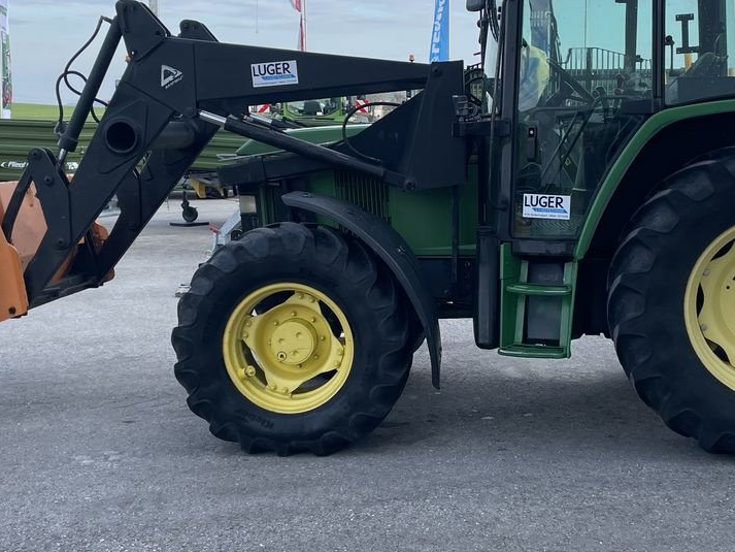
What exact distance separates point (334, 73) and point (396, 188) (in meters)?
0.67

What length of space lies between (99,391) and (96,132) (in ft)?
5.86

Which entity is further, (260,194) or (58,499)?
(260,194)

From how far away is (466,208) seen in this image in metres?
5.64

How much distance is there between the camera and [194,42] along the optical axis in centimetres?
555

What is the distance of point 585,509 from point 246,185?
8.60 ft

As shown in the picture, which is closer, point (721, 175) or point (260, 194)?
point (721, 175)

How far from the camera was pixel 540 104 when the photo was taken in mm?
5202

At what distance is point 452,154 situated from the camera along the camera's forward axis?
5452 mm

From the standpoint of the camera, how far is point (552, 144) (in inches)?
206

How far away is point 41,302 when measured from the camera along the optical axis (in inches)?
243

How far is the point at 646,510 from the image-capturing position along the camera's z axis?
4.39 meters

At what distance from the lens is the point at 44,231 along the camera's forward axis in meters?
6.08

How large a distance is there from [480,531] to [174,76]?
283cm

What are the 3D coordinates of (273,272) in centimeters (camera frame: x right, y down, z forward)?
(-45, -2, 519)

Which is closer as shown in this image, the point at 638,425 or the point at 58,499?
the point at 58,499

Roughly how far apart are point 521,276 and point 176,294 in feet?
17.8

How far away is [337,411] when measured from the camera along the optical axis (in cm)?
520

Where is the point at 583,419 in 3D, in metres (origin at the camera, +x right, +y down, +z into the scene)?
(1.16, 0.77, 5.83)

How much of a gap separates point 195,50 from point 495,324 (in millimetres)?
2078

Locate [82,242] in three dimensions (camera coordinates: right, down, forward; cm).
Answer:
(-169, -20, 651)
